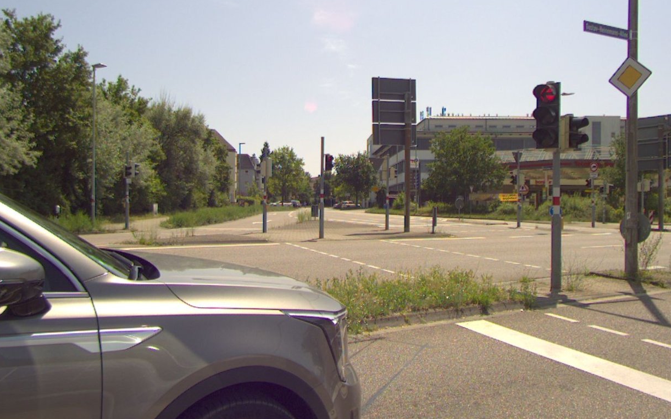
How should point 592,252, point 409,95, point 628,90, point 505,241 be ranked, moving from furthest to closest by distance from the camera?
point 409,95
point 505,241
point 592,252
point 628,90

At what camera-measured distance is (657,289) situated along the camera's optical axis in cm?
973

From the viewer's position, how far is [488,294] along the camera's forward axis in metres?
7.96

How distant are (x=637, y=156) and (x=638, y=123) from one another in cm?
192

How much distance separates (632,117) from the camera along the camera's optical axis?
35.4 m

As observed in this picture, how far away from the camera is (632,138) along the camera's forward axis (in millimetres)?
35411

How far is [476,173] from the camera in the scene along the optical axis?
6038cm

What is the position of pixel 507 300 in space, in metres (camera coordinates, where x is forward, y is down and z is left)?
(7.97, 1.23, -2.41)

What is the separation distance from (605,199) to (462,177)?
12989 millimetres

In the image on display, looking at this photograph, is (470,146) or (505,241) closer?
(505,241)

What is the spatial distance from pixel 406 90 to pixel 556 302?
17.8m

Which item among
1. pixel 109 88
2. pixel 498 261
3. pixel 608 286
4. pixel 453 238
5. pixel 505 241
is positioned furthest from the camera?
pixel 109 88

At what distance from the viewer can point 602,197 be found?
5420cm

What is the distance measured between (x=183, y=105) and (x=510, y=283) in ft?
123

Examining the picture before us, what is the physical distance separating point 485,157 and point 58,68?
142ft

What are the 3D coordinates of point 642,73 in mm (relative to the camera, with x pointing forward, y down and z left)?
(11146, -2572, -5977)

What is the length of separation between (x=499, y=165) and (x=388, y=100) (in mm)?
42460

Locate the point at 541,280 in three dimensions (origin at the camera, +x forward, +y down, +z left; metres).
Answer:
(10.21, 1.23, -3.68)

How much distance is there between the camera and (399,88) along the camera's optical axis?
25.0 meters

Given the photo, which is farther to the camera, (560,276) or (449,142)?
(449,142)

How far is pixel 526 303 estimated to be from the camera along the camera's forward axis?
8.02 m

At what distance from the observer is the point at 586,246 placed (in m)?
17.3

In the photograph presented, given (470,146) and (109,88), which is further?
(470,146)
